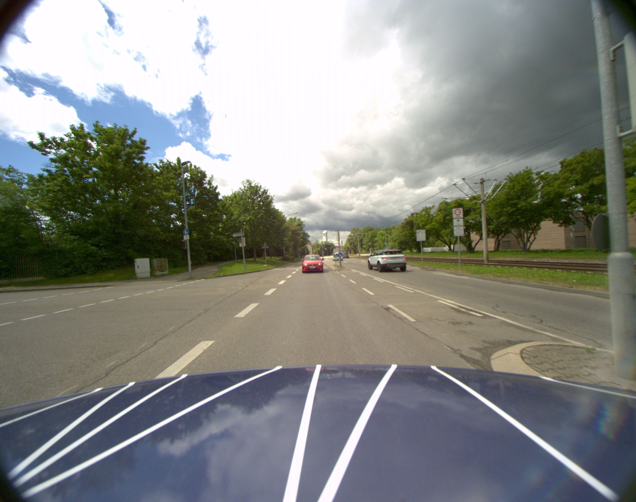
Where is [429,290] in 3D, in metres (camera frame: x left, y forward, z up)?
(-4.34, 8.80, -1.47)

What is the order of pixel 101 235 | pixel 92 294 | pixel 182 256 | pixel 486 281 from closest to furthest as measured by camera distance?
pixel 486 281 < pixel 92 294 < pixel 101 235 < pixel 182 256

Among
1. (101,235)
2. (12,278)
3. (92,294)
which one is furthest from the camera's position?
(101,235)

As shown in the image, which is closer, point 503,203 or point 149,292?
point 149,292

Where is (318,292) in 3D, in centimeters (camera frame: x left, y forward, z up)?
(4, 959, -167)

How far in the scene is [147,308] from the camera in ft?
25.0

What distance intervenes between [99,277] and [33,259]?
3.80m

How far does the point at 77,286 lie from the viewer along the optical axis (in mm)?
13827

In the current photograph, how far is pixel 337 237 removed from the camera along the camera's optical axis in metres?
20.8

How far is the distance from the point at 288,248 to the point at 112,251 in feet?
102

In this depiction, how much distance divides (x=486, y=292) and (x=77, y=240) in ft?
93.5

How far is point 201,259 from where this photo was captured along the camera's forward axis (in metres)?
28.2

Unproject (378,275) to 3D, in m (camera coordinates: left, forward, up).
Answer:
(-3.99, 15.12, -1.47)

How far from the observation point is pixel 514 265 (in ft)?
58.3

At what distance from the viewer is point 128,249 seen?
20457 mm

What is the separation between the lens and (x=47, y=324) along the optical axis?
600 centimetres

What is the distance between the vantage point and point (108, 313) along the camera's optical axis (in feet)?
23.3

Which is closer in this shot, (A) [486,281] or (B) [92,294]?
(A) [486,281]

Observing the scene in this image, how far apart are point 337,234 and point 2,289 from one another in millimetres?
22261

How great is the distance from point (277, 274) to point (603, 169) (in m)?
26.7

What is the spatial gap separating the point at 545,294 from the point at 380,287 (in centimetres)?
539

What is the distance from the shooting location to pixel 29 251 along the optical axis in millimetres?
14643

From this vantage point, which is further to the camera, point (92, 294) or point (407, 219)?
point (407, 219)
